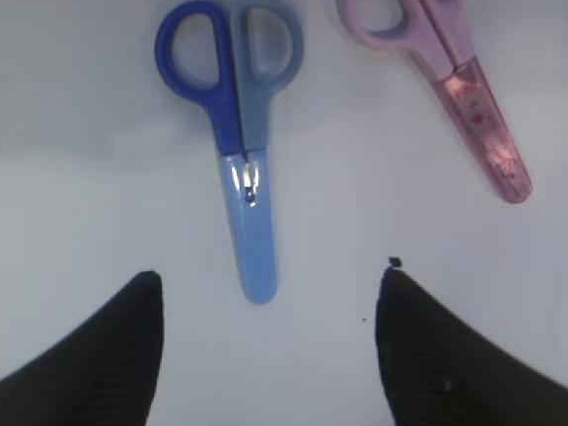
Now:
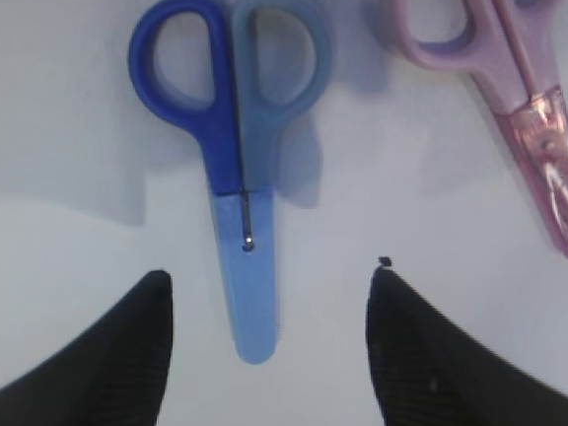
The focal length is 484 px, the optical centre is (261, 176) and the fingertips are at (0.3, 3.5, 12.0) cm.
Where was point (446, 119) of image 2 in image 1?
[394, 90]
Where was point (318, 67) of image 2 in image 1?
[294, 51]
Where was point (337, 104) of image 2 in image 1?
[311, 81]
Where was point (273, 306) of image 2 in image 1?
[272, 251]
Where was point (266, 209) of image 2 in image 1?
[262, 166]
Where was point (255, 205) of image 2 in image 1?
[254, 163]
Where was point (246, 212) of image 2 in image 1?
[246, 169]
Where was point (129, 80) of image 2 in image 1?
[155, 66]
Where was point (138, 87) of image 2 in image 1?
[162, 71]
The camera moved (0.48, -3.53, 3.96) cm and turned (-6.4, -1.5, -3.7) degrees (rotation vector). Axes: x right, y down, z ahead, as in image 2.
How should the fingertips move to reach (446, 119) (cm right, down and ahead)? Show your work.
Same point in image 1: (394, 90)
Lens distortion: small
Corrected for the turn = (394, 90) rotated by (6.4, 1.5, 3.7) degrees = (419, 42)
Shift in y = 42 - 119 = -77 px
Pixels from centre = 42 - 176 = -134 px
Depth = (focal length * move down - pixels from centre * move ahead) / shift = (484 * (-3.53) - (-134) * 3.96) / (-77) = (-1708.52 - (-530.64)) / (-77) = -1177.88 / (-77) = 15.3 cm
Right of the camera = (x - centre x) * depth / focal length = (446 - 261) * 15.3 / 484 = 5.8 cm
Down from the camera = (y - centre y) * depth / focal length = (119 - 176) * 15.3 / 484 = -1.8 cm
From the fingertips = (right, down, depth) - fingertips = (5.8, -1.8, 15.3) - (0.3, 3.5, 12.0) = (5.5, -5.3, 3.3) cm
Between the fingers? no
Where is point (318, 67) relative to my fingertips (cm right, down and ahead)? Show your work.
Same point in image 1: (294, 51)
Lens distortion: small
Corrected for the turn = (294, 51) rotated by (6.4, 1.5, 3.7) degrees = (318, -6)
Shift in y = -6 - 67 = -73 px
Pixels from centre = -6 - 176 = -182 px
Depth = (focal length * move down - pixels from centre * move ahead) / shift = (484 * (-3.53) - (-182) * 3.96) / (-73) = (-1708.52 - (-720.72)) / (-73) = -987.8 / (-73) = 13.5 cm
Right of the camera = (x - centre x) * depth / focal length = (318 - 261) * 13.5 / 484 = 1.6 cm
Down from the camera = (y - centre y) * depth / focal length = (67 - 176) * 13.5 / 484 = -3.0 cm
From the fingertips = (right, down, depth) - fingertips = (1.6, -3.0, 13.5) - (0.3, 3.5, 12.0) = (1.3, -6.5, 1.5) cm
Between the fingers? no
